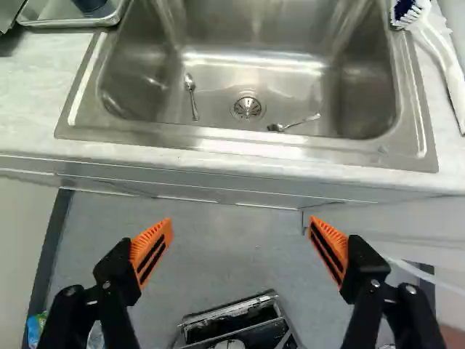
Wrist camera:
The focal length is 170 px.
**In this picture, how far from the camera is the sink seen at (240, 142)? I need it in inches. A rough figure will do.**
~11in

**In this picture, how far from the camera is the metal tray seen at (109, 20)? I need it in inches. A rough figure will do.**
~13in

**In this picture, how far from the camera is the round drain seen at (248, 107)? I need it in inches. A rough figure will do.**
~21in

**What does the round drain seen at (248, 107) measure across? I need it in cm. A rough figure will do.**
~10cm

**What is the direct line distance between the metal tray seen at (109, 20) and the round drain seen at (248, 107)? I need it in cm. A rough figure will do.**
~36cm

